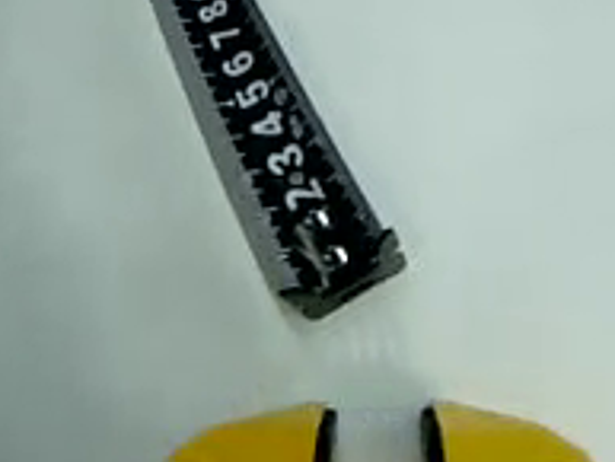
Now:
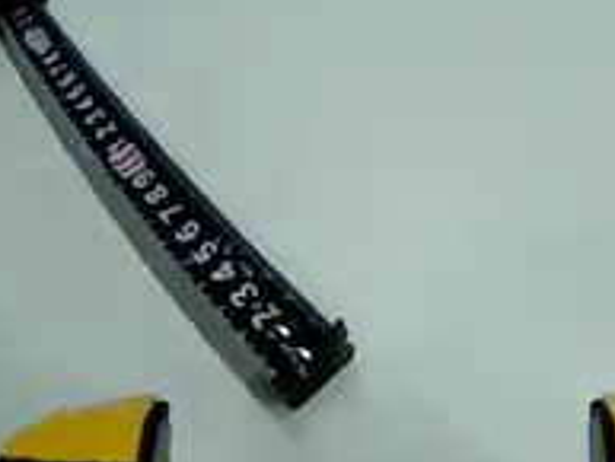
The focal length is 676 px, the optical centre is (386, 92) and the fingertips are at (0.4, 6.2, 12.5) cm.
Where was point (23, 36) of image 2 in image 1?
out of view
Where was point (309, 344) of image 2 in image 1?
[348, 245]
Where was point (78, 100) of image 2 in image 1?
out of view
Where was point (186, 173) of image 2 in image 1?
out of view
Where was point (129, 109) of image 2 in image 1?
out of view
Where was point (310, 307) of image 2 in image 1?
[360, 199]
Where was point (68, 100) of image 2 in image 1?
out of view
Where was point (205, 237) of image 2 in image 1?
[257, 75]
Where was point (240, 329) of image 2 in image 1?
[268, 206]
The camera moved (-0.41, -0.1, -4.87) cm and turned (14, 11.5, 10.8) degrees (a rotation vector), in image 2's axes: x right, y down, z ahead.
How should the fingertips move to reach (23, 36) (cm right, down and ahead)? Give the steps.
Same point in image 1: out of view, so can't triangulate
Estimated depth ≈ 27.8 cm
Right of the camera ≈ -16.7 cm
Down from the camera ≈ -2.6 cm
From the fingertips = (right, down, depth) - fingertips = (-16.7, -2.6, 27.8) - (0.4, 6.2, 12.5) = (-17.1, -8.8, 15.3) cm
Is that point where the fingertips would close? no
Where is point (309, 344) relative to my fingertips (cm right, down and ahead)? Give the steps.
Same point in image 1: (348, 245)
Lens distortion: too large to triangulate
Estimated depth ≈ 16.8 cm
Right of the camera ≈ -2.0 cm
Down from the camera ≈ 6.6 cm
From the fingertips = (right, down, depth) - fingertips = (-2.0, 6.6, 16.8) - (0.4, 6.2, 12.5) = (-2.4, 0.4, 4.3) cm
Is that point where the fingertips would close? no
